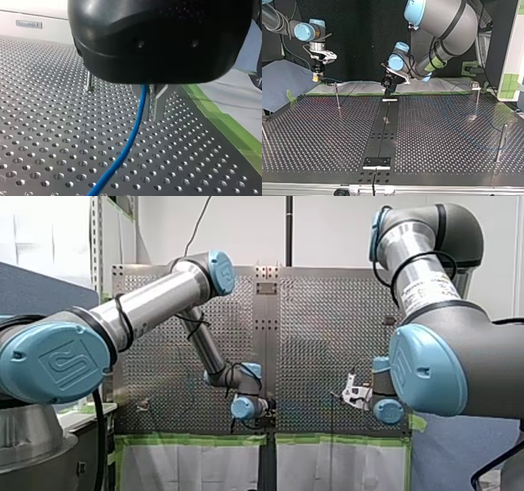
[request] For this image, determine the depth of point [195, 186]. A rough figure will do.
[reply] Close to 0.24 m.
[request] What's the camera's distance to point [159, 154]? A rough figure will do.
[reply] Approximately 0.28 m.
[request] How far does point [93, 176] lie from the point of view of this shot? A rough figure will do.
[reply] Approximately 0.23 m.
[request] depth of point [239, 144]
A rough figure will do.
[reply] About 0.33 m.
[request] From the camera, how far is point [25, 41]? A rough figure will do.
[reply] Approximately 0.72 m.
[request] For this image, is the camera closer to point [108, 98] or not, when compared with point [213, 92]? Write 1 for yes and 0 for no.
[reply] 1
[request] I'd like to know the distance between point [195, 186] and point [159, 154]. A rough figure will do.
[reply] Approximately 0.06 m.
